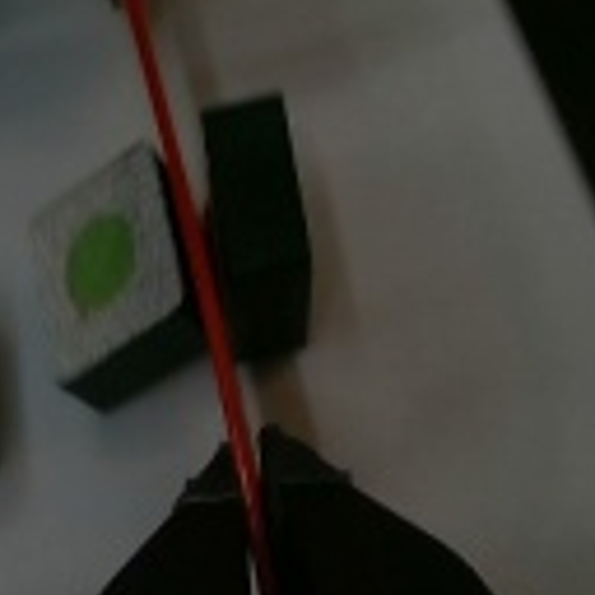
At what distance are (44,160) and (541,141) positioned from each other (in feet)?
0.471

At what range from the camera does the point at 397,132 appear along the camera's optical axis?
8.35 inches

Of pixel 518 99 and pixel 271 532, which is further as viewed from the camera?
pixel 518 99

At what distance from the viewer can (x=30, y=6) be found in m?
0.229

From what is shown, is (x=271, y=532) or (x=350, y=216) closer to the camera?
(x=271, y=532)

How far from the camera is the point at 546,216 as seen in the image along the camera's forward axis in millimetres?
202

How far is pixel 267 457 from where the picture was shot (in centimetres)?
12.0

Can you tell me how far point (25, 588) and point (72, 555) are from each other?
0.48 inches

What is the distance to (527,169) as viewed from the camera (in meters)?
0.208

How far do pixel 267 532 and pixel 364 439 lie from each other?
60 mm

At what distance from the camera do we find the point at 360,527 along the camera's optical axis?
0.097 metres

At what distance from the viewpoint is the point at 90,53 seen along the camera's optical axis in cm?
22.1

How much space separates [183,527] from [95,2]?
167mm

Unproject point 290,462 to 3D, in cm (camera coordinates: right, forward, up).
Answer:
(-0.1, 11.8, -2.0)

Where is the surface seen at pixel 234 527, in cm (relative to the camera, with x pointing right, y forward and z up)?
(-0.9, 10.0, -2.4)

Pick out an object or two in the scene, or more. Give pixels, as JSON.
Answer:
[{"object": "knife", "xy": [183, 188]}]

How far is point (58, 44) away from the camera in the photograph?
8.77 inches
